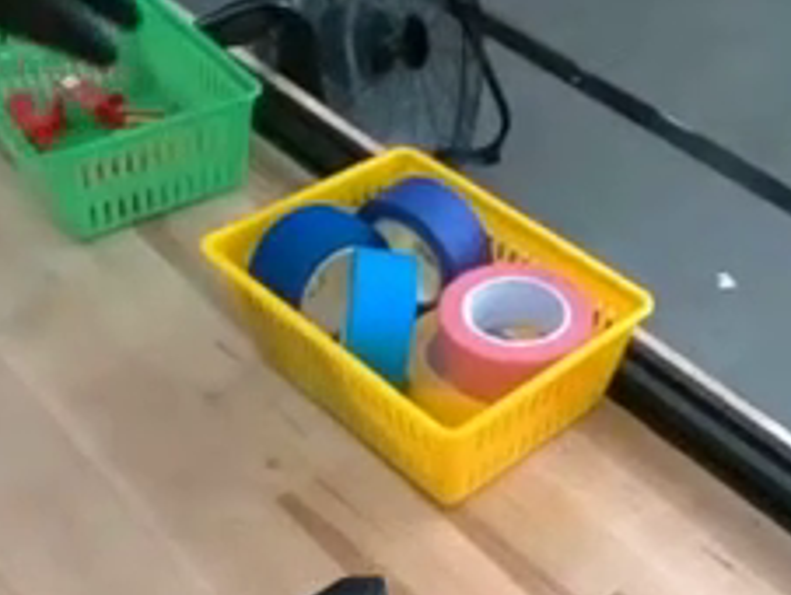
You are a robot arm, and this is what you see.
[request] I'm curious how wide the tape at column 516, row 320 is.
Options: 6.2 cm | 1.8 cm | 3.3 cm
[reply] 6.2 cm
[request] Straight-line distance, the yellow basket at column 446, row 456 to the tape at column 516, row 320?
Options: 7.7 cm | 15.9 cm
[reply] 7.7 cm
